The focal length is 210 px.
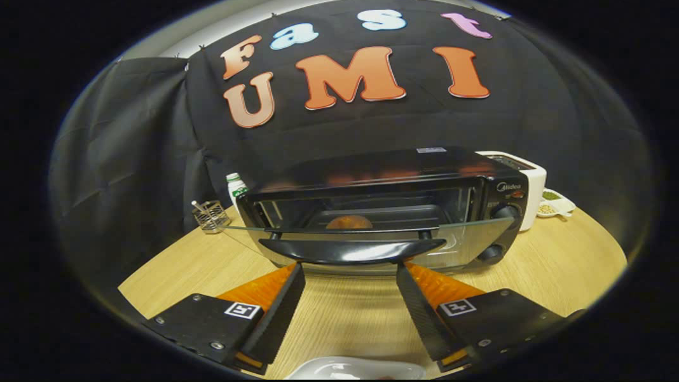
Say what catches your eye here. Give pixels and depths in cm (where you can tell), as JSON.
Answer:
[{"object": "white bottle", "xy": [235, 187], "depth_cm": 65.6}, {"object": "small dish", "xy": [555, 203]}, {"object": "white dish", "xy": [354, 368]}, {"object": "white appliance", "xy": [532, 179]}, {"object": "wire holder", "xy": [211, 216]}, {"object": "wooden table", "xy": [344, 319], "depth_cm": 22.9}]

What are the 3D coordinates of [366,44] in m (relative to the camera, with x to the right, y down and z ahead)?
(0.097, -0.669, 0.625)

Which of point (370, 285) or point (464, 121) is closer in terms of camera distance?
point (370, 285)

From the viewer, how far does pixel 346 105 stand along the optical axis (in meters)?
0.778

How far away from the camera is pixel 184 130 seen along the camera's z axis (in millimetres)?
1007

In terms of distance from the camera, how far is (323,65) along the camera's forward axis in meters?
0.715

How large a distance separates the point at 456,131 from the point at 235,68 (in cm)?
112.7

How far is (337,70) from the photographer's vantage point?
2.335ft

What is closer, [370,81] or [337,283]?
[337,283]

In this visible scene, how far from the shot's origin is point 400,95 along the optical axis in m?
0.701

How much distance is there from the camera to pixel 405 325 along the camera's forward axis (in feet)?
0.645

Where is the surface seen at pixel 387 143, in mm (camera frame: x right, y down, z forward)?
(192, -222, 805)

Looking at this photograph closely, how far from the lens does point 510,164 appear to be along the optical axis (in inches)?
14.01

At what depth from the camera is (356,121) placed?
798 mm

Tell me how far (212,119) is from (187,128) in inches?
9.26

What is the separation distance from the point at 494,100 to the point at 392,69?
43.6cm

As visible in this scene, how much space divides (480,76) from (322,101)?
0.674 meters

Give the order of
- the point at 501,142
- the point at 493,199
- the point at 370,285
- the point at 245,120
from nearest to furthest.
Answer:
1. the point at 493,199
2. the point at 370,285
3. the point at 501,142
4. the point at 245,120
